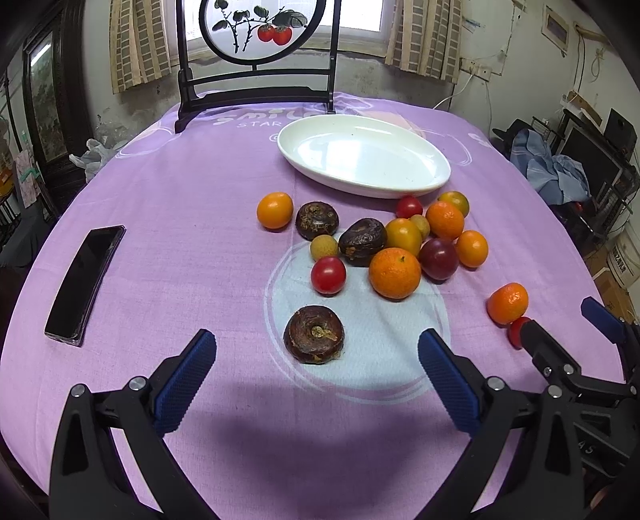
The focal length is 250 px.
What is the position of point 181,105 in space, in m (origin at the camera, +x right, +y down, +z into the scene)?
(-0.312, -0.366, 0.418)

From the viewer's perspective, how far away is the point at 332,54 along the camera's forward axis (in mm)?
377

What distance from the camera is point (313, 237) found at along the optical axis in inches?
9.25

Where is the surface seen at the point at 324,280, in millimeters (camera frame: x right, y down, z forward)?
(6, 13, 190)

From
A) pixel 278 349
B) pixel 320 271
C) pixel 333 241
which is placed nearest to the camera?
pixel 278 349

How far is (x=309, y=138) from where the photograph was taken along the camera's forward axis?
0.367 meters

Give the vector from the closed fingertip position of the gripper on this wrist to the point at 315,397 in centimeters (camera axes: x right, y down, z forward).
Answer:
(-0.1, 5.6, 1.9)

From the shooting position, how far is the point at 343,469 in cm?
11.7

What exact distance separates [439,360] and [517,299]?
149mm

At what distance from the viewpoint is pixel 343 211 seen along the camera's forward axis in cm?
26.8

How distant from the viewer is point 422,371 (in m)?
0.161

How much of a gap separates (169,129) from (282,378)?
0.578 metres

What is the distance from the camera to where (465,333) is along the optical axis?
0.182 meters

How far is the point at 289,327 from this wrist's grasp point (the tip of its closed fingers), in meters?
0.039

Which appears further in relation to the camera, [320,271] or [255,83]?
[255,83]

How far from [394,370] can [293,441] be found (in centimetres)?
8.8

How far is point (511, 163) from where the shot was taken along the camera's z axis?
42.9cm

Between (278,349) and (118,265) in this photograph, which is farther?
(118,265)

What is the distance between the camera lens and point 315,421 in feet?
0.455

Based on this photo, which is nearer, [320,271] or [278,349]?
[278,349]

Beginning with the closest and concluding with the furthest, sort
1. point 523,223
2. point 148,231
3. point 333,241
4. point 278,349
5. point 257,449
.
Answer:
1. point 257,449
2. point 278,349
3. point 333,241
4. point 148,231
5. point 523,223

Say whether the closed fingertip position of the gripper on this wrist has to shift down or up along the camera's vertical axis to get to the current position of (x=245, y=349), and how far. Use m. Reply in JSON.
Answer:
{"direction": "down", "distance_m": 0.029}

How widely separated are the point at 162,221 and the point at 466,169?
1.568 ft

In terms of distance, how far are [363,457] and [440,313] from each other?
136mm

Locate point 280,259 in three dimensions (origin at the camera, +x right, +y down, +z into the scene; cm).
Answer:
(-3.3, -0.4, 22.4)

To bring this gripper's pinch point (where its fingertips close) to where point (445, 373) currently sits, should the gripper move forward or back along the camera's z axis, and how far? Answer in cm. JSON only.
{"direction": "back", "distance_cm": 5.1}

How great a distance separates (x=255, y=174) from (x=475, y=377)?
32.0cm
